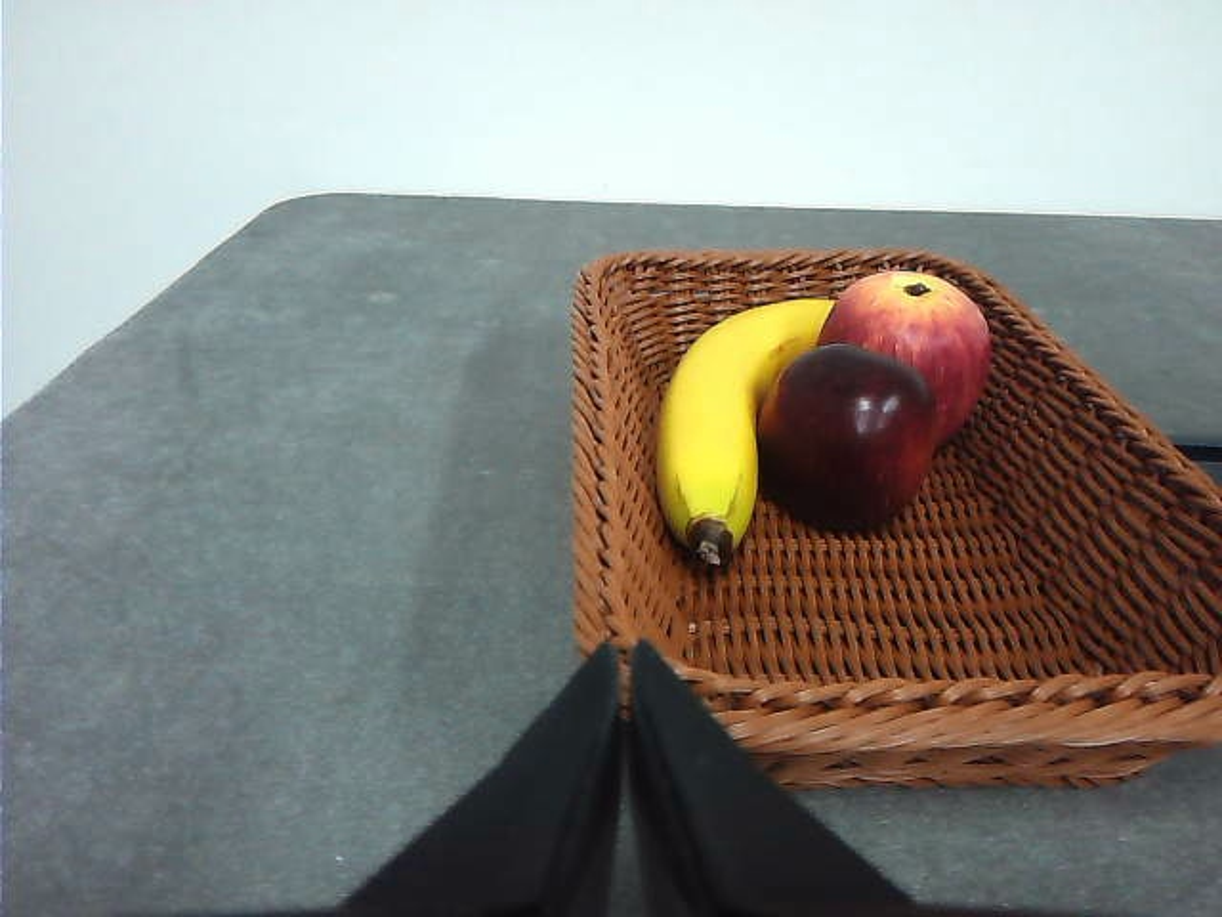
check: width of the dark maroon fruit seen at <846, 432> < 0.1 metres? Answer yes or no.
yes
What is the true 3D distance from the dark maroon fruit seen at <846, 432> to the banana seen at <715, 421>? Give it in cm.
4.7 centimetres
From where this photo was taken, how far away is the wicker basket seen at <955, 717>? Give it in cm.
19.1 centimetres
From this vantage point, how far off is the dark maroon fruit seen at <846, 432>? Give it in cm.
30.2 centimetres
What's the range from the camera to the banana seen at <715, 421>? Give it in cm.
31.6 centimetres
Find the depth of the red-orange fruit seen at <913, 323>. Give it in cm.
34.0 centimetres
